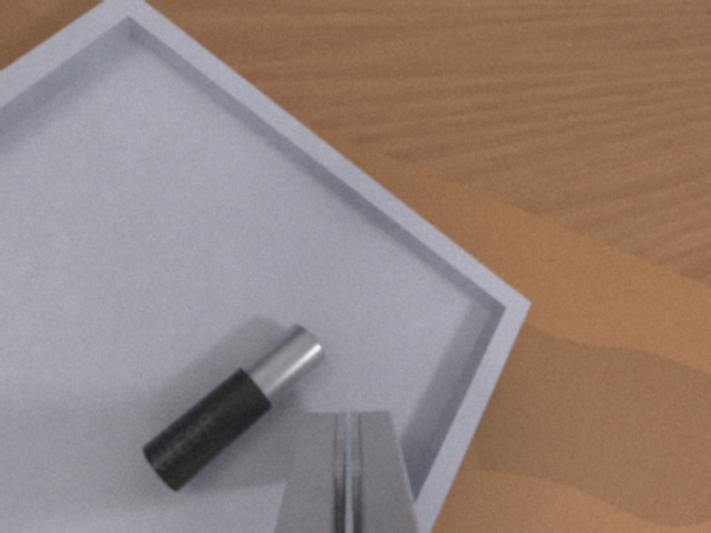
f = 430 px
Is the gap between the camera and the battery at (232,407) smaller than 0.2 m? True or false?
true
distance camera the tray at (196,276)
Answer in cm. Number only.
13.0
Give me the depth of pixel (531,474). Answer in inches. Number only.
6.0
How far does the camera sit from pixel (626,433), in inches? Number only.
6.7
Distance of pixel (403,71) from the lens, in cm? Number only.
18.5
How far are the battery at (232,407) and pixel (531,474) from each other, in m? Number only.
0.108
